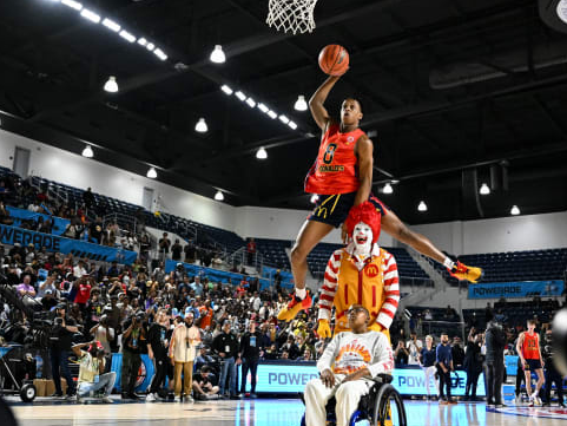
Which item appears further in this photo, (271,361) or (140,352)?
(271,361)

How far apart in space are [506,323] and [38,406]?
62.7 ft

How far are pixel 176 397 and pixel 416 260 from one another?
20.0 metres

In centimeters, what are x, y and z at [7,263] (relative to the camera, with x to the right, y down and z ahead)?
(-620, 114, 1452)

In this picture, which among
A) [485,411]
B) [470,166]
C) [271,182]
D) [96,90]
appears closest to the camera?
[485,411]

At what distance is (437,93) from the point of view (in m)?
19.5

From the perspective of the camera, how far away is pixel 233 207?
30241 mm

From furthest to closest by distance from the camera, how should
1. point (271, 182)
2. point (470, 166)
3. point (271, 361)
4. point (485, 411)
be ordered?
1. point (271, 182)
2. point (470, 166)
3. point (271, 361)
4. point (485, 411)

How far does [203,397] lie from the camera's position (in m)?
12.9

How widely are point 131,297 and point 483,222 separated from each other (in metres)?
20.5

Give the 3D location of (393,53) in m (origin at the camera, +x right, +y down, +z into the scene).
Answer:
(3.10, -4.49, 17.60)

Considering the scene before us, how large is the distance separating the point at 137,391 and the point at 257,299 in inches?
299

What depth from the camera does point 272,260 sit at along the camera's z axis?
28.3m

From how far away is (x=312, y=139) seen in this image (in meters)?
24.4

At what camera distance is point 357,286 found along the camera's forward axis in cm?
500

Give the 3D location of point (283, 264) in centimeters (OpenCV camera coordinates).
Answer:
(1, 233, 2823)

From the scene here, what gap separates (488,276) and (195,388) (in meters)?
18.9

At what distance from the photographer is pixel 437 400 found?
15.1m

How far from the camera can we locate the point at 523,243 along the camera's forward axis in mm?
29082

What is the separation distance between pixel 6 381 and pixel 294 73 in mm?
11802

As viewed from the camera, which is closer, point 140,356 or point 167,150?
point 140,356

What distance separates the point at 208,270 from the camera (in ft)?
73.9
